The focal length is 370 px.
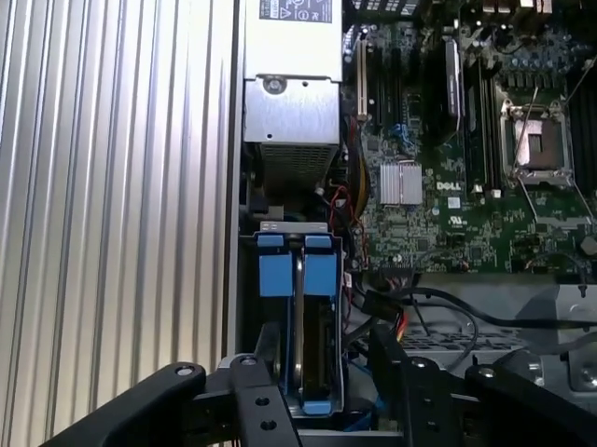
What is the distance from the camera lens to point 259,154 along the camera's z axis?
0.261m

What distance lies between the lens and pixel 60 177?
390mm

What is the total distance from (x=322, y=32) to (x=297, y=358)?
0.219 metres

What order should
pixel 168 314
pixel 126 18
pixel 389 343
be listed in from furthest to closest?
pixel 126 18
pixel 168 314
pixel 389 343

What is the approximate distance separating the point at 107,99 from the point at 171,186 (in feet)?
0.398

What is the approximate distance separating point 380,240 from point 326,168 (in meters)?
0.122

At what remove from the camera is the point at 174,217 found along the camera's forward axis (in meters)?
0.393

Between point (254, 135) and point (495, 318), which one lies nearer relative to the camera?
point (254, 135)

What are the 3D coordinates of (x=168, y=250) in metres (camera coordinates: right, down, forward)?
(-0.139, 0.024, 0.390)

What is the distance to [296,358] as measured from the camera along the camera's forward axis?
0.784 ft

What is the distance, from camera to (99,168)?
393 mm

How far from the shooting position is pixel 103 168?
39.3 centimetres

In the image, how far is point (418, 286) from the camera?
386mm

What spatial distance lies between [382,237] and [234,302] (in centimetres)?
20.5

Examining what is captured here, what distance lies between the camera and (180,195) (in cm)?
39.6

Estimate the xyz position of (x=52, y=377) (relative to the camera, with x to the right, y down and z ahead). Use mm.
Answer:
(-252, 153, 371)

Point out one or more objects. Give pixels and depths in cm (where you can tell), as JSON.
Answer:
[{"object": "disk", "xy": [298, 316], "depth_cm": 24.2}, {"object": "dark cable", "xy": [381, 302]}]

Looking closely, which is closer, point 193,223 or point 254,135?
point 254,135
